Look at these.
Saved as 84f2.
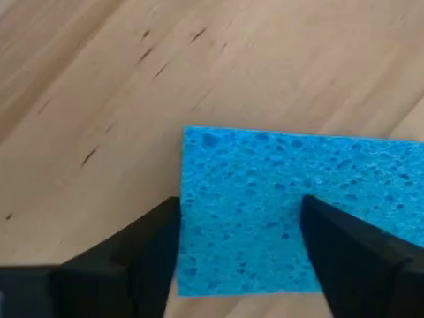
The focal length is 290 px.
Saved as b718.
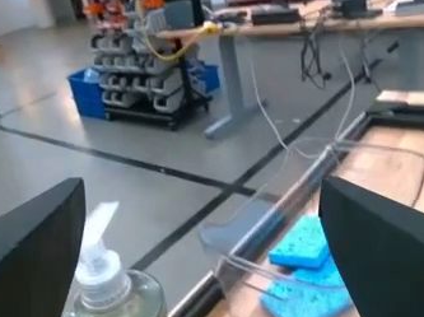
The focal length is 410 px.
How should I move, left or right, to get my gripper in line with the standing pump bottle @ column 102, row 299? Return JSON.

{"answer": "left"}

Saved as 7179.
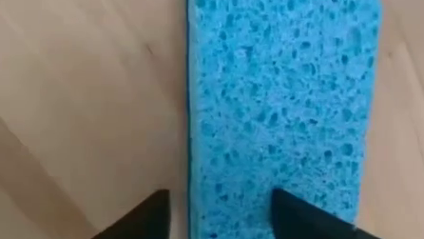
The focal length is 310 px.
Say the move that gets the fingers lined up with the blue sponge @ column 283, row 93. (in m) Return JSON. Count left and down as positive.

{"left_m": -0.019, "down_m": -0.040}

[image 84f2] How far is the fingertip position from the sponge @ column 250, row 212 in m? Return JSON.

{"answer_m": 0.006}

